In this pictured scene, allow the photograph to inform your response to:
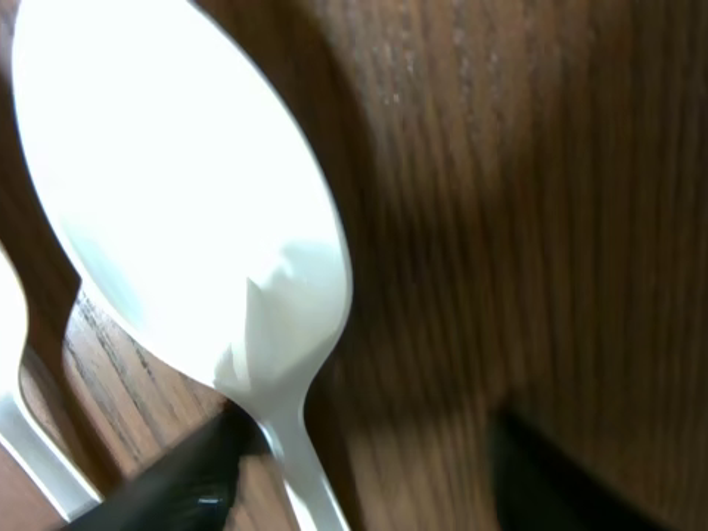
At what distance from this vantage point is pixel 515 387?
0.297 ft

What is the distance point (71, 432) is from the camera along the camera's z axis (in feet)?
0.317

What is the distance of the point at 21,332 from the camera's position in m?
0.078

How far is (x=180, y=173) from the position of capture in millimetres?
64

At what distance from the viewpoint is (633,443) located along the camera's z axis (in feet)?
0.321

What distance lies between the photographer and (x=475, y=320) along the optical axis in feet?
0.274

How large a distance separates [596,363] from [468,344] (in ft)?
0.082

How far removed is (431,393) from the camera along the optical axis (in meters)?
0.091

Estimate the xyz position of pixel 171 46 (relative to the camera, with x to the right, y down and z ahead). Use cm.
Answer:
(-2.2, -2.6, 5.7)

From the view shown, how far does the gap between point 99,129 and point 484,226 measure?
5.6 centimetres

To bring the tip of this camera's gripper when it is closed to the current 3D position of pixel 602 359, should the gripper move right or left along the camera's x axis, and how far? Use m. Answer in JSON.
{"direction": "right", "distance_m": 0.046}

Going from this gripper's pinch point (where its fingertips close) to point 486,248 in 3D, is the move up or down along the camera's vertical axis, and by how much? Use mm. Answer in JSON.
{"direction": "up", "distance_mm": 37}

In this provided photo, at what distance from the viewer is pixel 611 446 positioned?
9.8cm

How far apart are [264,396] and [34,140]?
0.174ft

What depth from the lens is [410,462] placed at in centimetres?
10.0

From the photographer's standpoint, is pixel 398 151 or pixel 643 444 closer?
pixel 398 151

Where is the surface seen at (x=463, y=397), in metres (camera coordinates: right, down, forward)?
(0.021, 0.025, 0.092)

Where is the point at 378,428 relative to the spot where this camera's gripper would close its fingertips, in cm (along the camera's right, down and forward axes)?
(0.5, -0.1, 0.0)

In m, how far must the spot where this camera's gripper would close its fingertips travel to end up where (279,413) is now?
0.016

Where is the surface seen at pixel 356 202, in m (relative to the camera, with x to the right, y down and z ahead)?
(0.000, -0.010, 0.074)

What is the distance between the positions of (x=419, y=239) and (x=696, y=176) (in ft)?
0.141

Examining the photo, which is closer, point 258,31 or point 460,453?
point 258,31

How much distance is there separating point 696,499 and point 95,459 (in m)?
0.133

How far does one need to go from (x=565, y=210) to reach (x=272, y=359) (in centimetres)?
5.4

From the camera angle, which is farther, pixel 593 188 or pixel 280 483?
pixel 280 483
